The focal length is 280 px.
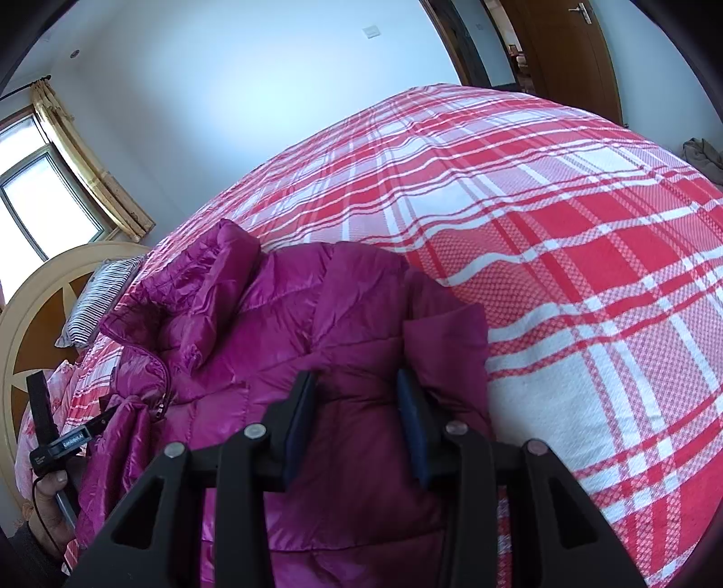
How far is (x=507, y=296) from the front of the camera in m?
0.111

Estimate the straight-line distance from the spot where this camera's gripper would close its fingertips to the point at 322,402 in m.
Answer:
0.023

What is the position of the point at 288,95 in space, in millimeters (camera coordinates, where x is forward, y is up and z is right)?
(1453, 1464, -445)

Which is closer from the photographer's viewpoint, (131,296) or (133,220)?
(131,296)

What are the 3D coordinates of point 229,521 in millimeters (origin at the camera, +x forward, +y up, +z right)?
(43, -48, -28)

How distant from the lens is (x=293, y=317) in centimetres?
15.2

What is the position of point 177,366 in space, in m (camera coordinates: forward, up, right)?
(0.199, -0.050, -0.151)

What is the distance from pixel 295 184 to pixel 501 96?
41.0 centimetres

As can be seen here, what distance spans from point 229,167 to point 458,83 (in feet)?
5.999

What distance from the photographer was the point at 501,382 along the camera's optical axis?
0.090m

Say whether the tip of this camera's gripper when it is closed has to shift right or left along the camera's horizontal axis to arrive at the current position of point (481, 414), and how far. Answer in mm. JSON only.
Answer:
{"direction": "right", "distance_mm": 45}

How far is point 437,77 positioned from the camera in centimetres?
136.5

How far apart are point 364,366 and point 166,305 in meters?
0.276

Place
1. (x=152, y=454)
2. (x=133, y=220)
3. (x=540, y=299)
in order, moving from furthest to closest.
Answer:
1. (x=133, y=220)
2. (x=152, y=454)
3. (x=540, y=299)

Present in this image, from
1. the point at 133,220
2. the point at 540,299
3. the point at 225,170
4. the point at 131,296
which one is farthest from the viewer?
the point at 225,170

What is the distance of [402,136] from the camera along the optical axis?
346 millimetres

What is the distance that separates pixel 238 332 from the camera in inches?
6.57

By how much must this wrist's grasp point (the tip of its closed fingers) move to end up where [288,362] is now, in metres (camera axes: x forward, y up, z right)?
(0.006, 0.009, -0.034)

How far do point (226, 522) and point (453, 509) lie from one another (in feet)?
0.172

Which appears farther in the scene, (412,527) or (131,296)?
(131,296)

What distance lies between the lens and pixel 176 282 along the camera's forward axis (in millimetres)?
254

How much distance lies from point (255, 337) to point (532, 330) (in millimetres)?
146

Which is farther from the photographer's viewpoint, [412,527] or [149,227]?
[149,227]

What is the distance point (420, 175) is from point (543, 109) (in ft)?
0.815

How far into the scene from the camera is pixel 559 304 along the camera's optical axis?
0.094m

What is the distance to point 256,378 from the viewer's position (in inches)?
5.60

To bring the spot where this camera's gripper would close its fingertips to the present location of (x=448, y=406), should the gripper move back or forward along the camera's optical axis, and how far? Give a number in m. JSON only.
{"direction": "back", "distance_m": 0.037}
